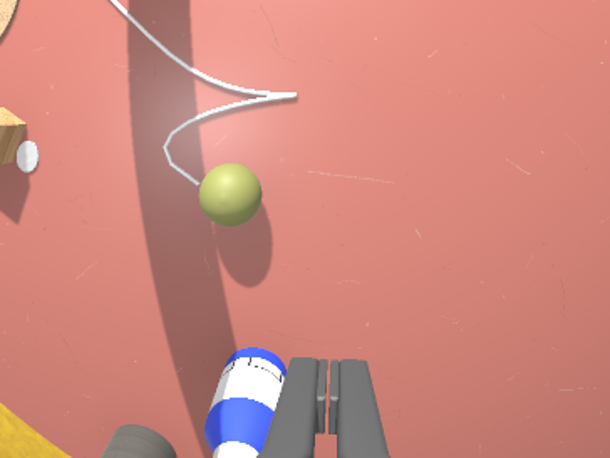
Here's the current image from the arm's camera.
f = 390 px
Using the gripper's own axes, the move from the fingertips to the bottle is 2.2 inches to the left, 4.0 inches down and 4.0 inches forward.
The in-plane displacement between the gripper axis and the coin at (x=27, y=156) amounts to 9.4 inches to the left and 2.4 inches up.
For the jaws to reach the ball, they need to travel 2.3 inches to the left, 0.8 inches up and 5.6 inches forward.
